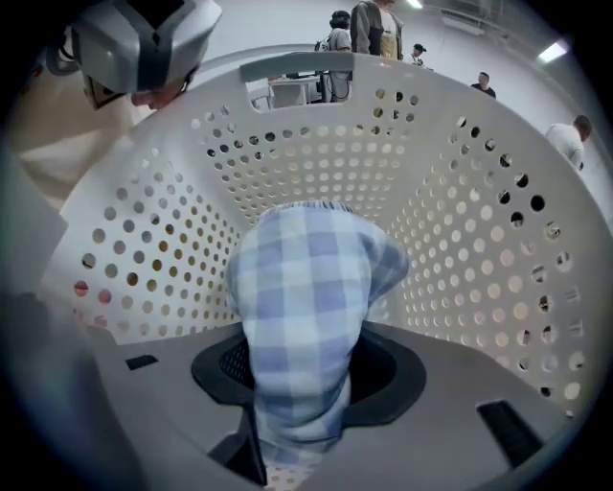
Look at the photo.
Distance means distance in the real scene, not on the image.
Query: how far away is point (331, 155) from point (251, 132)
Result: 3.4 inches
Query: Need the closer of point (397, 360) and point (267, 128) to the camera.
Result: point (397, 360)
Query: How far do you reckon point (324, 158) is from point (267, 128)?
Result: 2.5 inches
